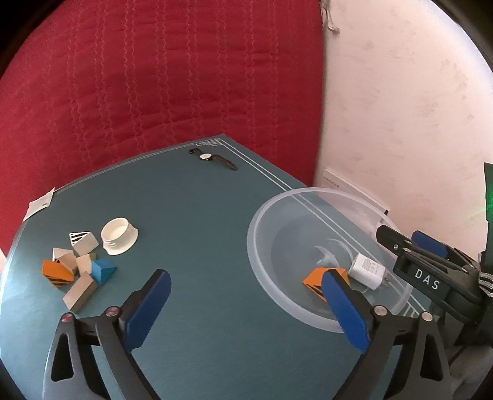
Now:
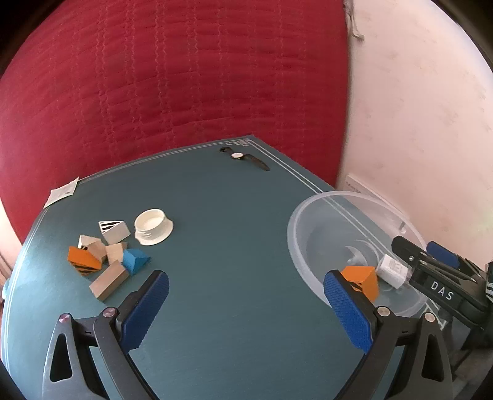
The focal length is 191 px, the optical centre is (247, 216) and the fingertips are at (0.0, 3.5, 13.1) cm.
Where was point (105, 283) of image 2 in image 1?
[76, 295]
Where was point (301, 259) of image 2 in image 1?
[259, 263]
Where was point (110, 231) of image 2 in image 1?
[79, 242]
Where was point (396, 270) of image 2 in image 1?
[371, 270]
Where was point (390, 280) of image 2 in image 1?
[365, 281]
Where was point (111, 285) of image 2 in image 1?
[81, 297]
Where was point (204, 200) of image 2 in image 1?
[169, 205]
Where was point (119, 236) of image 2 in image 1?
[88, 247]
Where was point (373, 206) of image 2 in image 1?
[346, 202]
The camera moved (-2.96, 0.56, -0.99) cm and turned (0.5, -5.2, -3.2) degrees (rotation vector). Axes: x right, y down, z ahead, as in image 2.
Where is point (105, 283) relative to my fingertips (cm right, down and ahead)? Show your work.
Same point in image 1: (76, 295)
Lens distortion: too large to triangulate
Estimated depth ≈ 17.9 cm
Right of the camera ≈ -17.9 cm
Down from the camera ≈ 8.5 cm
From the fingertips = (right, down, depth) - fingertips = (-17.9, 8.5, 17.9) - (0.0, 3.5, 13.1) = (-17.9, 5.0, 4.8) cm
Would closing now pinch that exact spot? no
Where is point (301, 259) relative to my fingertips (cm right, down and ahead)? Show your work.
Same point in image 1: (259, 263)
Lens distortion: too large to triangulate
Estimated depth ≈ 19.2 cm
Right of the camera ≈ 5.6 cm
Down from the camera ≈ 4.5 cm
From the fingertips = (right, down, depth) - fingertips = (5.6, 4.5, 19.2) - (0.0, 3.5, 13.1) = (5.6, 1.0, 6.1) cm
Would closing now pinch that exact spot? no
